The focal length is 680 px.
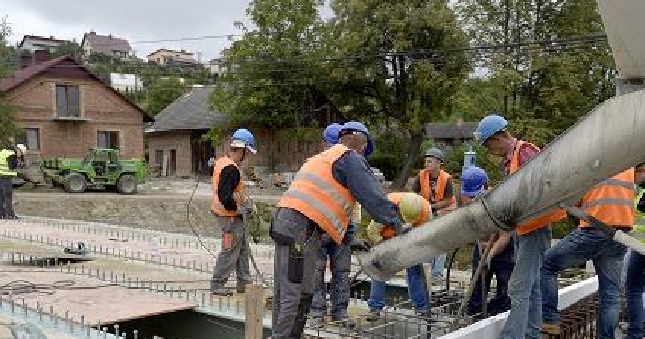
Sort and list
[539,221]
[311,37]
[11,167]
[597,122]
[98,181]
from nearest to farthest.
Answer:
[597,122] → [539,221] → [11,167] → [98,181] → [311,37]

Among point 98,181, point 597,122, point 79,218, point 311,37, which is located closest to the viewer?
point 597,122

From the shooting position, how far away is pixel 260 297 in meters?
4.34

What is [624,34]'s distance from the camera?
270 centimetres

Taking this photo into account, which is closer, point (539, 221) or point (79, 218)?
point (539, 221)

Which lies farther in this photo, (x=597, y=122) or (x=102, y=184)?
(x=102, y=184)

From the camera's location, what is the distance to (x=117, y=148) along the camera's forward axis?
35.7 meters

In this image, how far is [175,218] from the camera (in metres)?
23.4

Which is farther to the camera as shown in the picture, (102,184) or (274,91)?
(274,91)

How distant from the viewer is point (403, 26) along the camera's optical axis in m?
29.1

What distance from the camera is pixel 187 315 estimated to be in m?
5.79

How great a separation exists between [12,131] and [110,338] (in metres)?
24.0

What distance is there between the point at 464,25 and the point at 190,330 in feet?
75.4

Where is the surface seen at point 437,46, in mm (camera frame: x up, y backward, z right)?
(5312, -29382, 4951)

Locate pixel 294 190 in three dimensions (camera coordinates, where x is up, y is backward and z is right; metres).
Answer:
(-0.12, -3.98, -0.16)

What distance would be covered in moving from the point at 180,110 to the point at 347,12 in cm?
1415

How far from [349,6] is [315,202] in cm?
2760

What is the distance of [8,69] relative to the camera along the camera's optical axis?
2575cm

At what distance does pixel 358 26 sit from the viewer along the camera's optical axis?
100 feet

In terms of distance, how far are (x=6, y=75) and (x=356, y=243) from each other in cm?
2486

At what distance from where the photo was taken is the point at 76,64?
33386mm

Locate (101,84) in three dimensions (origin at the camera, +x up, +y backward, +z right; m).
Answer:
(4.24, -34.06, -11.03)

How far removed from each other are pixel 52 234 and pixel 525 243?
8448mm
